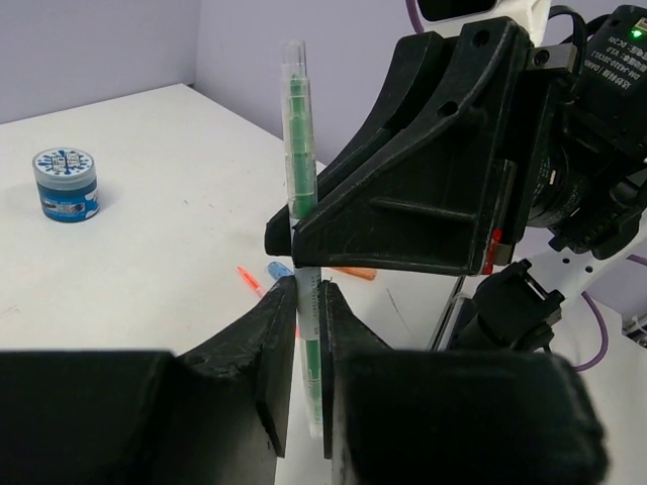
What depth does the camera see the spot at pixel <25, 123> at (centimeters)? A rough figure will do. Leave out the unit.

61

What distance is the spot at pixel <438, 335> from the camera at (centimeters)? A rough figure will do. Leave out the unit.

54

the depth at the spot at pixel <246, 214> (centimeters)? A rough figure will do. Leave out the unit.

60

